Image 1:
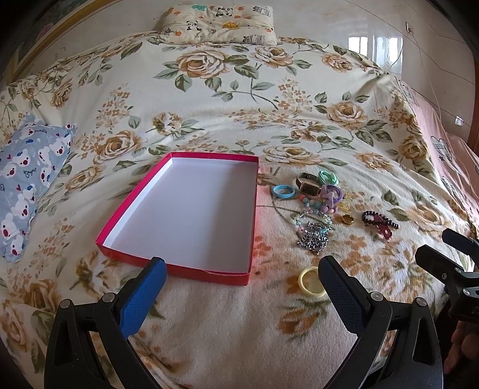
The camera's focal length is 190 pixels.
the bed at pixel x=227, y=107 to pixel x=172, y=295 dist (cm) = 56.3
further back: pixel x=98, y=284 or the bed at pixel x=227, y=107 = bed at pixel x=227, y=107
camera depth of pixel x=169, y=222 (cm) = 27.0
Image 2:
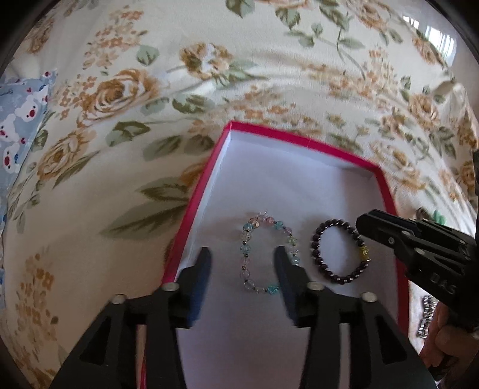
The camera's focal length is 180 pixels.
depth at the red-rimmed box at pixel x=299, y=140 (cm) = 20.1
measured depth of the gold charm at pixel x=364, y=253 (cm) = 15.1
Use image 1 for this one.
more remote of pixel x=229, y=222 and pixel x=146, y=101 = pixel x=146, y=101
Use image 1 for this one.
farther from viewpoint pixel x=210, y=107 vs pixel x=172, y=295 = pixel x=210, y=107
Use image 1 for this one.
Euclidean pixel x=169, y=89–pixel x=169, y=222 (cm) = 47.5
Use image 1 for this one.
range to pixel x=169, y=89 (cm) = 50.8
